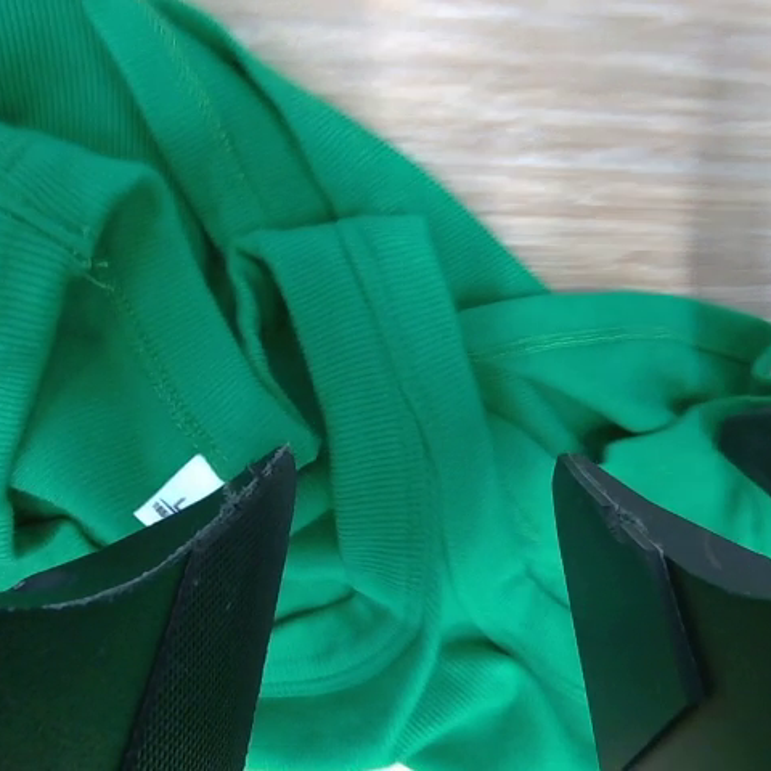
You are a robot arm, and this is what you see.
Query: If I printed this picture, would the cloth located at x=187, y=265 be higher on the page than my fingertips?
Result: Yes
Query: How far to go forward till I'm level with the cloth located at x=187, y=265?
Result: 5 cm
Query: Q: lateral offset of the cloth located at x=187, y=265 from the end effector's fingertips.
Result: Left: 6 cm
